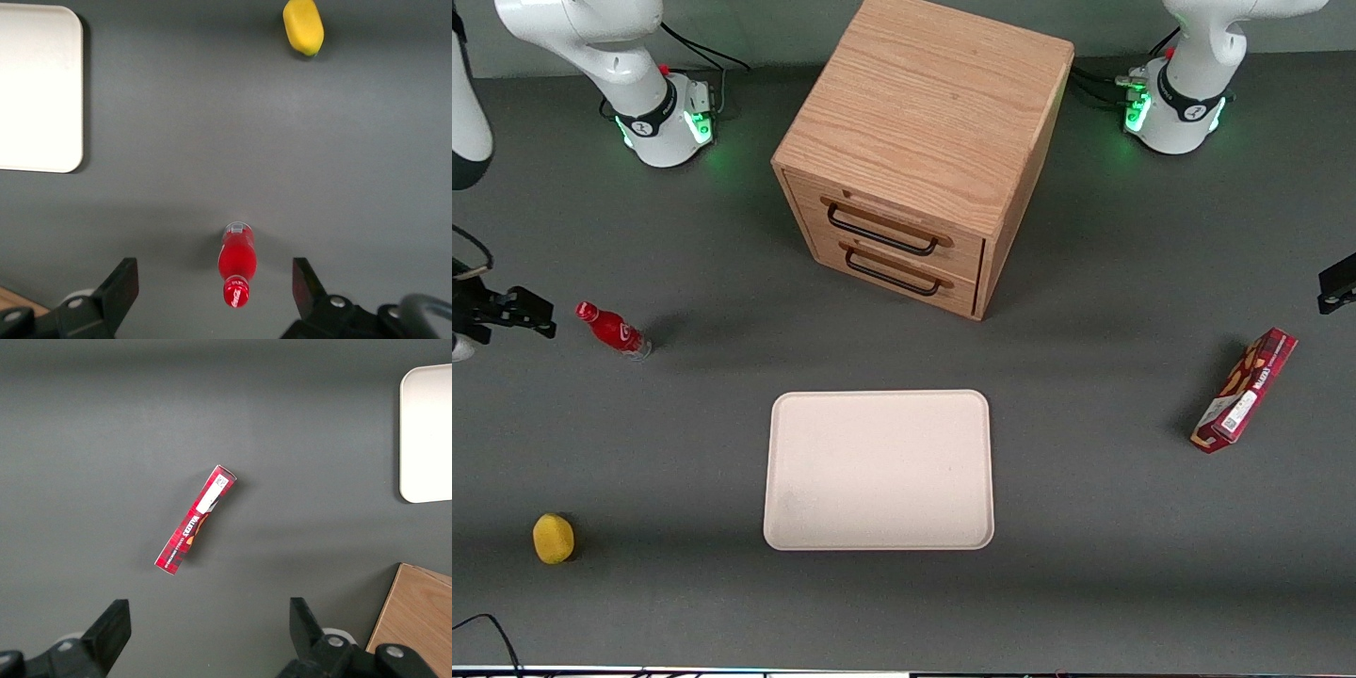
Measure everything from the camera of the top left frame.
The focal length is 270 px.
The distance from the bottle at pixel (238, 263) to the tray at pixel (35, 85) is 44.0 centimeters.
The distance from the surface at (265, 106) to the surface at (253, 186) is 13.3 centimeters.
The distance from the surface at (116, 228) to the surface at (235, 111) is 29.1 centimeters.
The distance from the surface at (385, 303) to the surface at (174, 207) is 41.1 centimeters.
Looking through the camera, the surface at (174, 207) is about 47.1 centimeters away.
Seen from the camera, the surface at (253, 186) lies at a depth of 46.3 centimeters.
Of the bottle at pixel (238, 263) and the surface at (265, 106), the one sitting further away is the surface at (265, 106).
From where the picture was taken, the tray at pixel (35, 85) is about 45.2 centimeters away.
